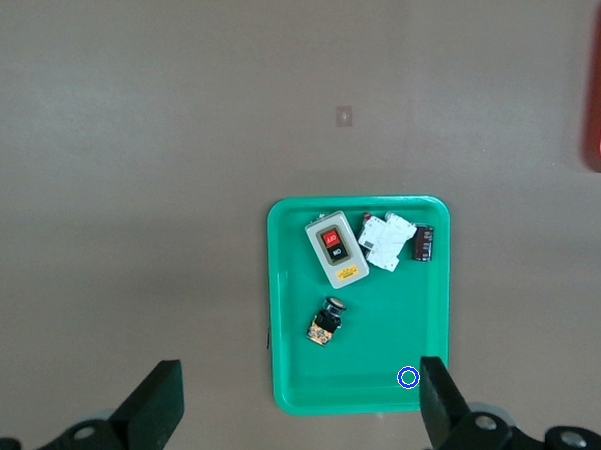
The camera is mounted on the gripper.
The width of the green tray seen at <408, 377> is 27 centimetres.
